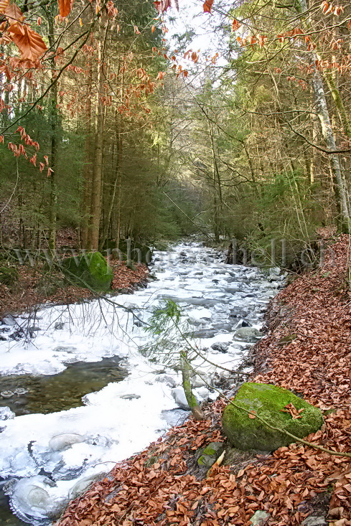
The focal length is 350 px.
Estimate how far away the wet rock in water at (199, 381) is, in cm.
627.3
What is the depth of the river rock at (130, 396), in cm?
598.4
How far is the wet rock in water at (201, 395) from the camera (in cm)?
586.3
